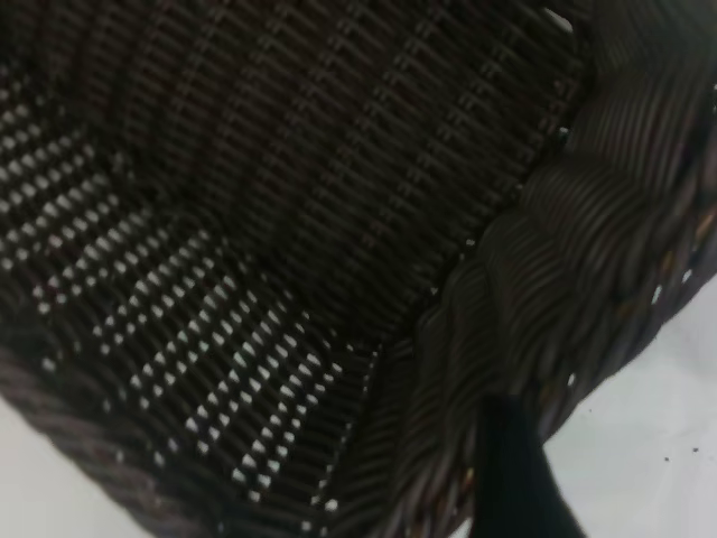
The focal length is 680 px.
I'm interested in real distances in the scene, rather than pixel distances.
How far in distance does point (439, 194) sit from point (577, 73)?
0.055 meters

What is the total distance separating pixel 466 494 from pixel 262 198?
0.141 m

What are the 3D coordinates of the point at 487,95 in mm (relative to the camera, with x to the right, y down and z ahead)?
(42, -56, 213)

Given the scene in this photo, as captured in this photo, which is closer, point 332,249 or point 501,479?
point 501,479

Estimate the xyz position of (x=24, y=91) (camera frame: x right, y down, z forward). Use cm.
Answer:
(-12.5, -7.0, 26.3)

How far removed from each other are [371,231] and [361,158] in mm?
25

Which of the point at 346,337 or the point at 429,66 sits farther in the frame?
the point at 346,337

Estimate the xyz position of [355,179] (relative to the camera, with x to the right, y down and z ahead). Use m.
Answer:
(0.001, -0.033, 0.233)

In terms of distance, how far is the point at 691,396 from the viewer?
228 millimetres

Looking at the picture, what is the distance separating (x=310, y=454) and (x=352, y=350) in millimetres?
48

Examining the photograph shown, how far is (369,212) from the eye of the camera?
234mm

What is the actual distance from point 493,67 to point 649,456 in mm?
142

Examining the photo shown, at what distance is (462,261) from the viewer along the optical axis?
223mm

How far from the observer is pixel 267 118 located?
23.9 centimetres

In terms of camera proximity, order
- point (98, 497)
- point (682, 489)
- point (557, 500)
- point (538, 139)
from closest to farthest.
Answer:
1. point (557, 500)
2. point (538, 139)
3. point (682, 489)
4. point (98, 497)

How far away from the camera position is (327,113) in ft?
0.760

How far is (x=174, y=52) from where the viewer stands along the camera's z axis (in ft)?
0.802

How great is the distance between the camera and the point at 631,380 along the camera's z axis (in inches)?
9.23

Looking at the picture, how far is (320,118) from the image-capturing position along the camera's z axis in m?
0.233

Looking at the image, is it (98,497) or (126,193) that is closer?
(126,193)

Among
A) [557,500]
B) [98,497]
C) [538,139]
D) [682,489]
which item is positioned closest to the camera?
[557,500]

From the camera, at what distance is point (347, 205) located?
9.29 inches

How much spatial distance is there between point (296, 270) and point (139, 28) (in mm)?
103
